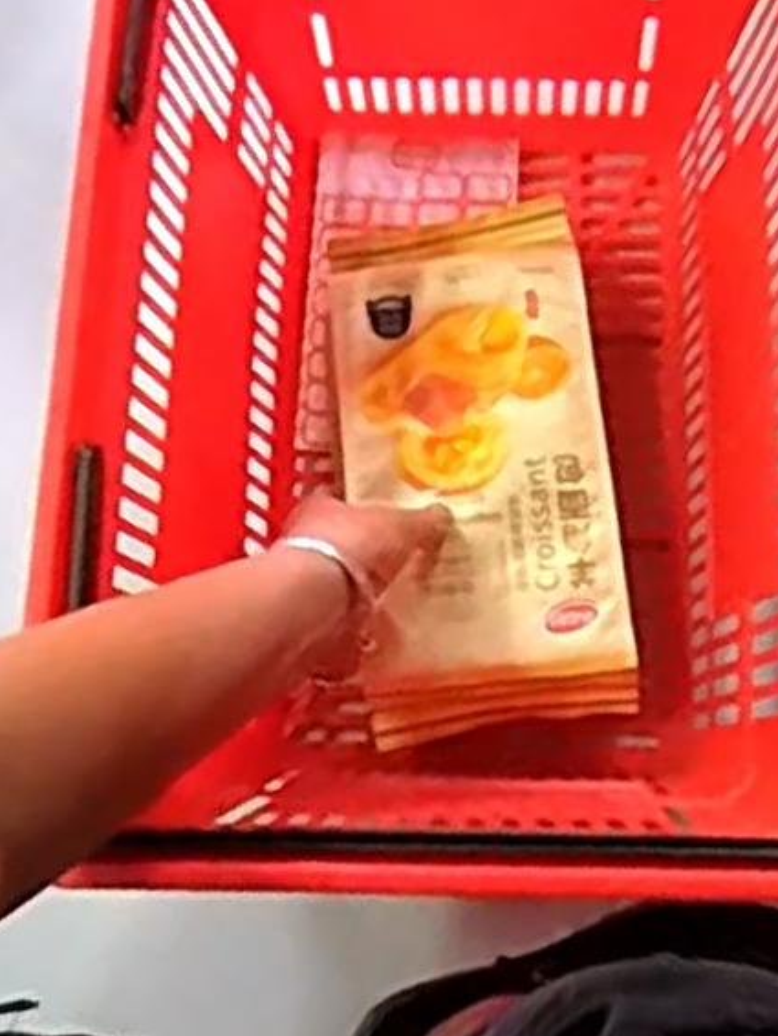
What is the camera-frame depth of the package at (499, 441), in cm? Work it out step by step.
Edges: (437, 226), (503, 722)
Physical size across the view ≈ 26.8 cm
Size in pixels = sqrt((503 - 437)^2 + (722 - 226)^2) = 500 px
Focal length ≈ 1390 px
Distance from the camera = focal length * physical size / size in pixels = 1390 * 26.8 / 500 = 74.5 cm
